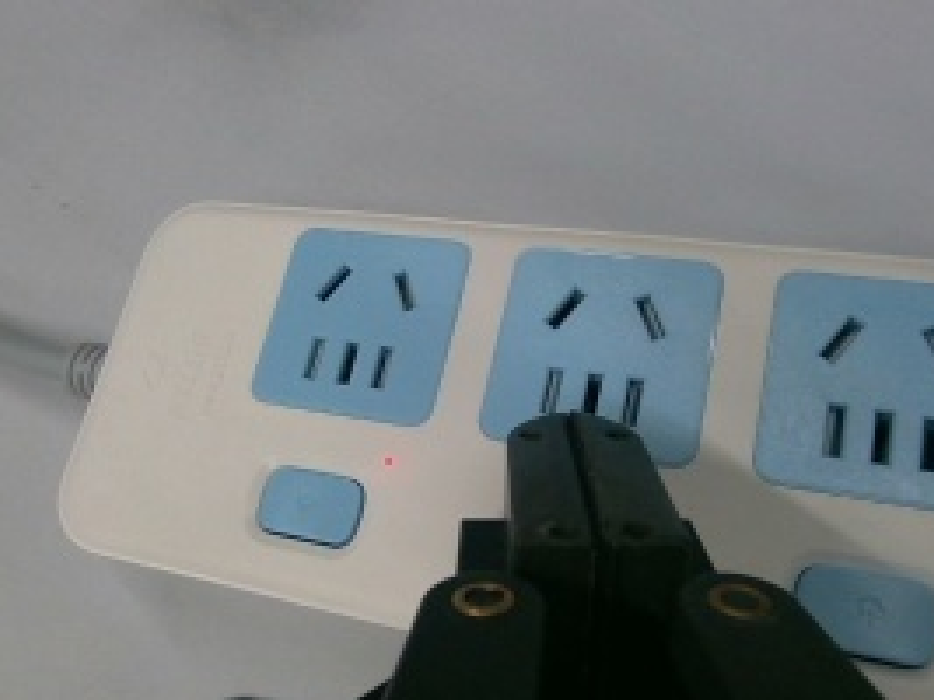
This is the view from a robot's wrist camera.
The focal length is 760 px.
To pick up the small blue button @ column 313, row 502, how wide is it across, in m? around 0.011 m
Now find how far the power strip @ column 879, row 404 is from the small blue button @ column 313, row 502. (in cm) around 8.7 cm
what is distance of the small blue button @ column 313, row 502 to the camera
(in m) around 0.124 m
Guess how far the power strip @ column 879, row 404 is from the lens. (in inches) around 4.3 in
